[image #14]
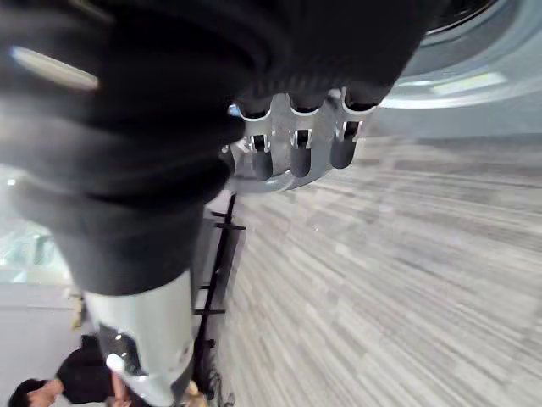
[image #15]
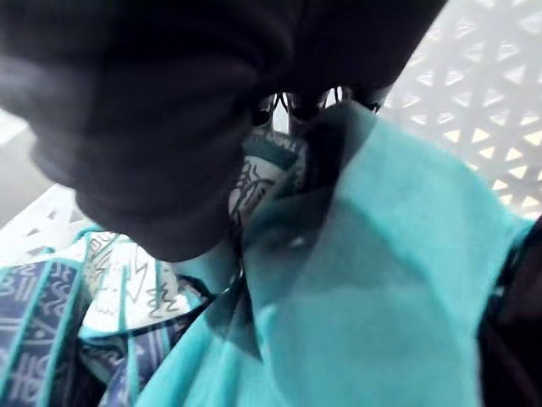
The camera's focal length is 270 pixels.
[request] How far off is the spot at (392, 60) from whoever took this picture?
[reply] 7.7 cm
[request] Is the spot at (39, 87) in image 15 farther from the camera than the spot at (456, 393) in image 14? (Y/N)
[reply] N
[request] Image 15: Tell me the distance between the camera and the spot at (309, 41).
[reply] 6.7 cm
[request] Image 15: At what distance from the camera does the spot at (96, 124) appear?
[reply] 5.2 cm
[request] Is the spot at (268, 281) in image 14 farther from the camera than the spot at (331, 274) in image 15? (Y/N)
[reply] Y
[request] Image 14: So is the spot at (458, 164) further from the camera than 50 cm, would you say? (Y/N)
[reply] Y
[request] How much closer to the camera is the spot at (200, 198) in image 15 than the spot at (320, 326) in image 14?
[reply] 104.4 cm
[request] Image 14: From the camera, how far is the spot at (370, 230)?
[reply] 91.4 cm
